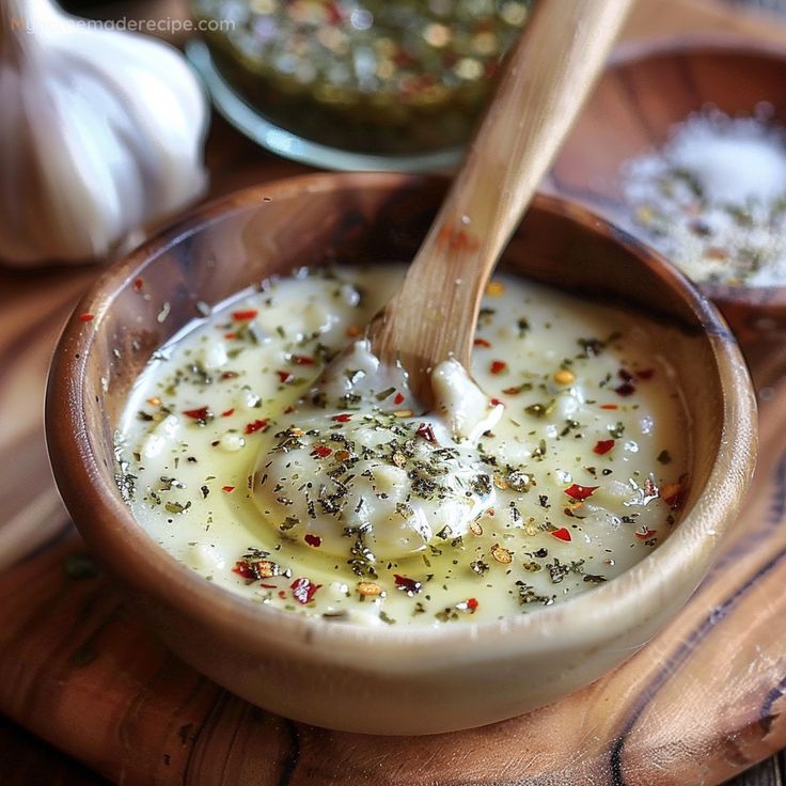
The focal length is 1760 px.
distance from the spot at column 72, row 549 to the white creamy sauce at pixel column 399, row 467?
Just about 7.1 centimetres.
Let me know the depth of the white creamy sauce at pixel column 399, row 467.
About 29.5 centimetres from the camera.
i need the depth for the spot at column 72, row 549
It's 32.8 centimetres away.
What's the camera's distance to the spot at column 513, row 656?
That's 25.8 centimetres.
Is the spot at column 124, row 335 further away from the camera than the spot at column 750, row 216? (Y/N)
N
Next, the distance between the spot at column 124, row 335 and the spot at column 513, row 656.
10.2 centimetres
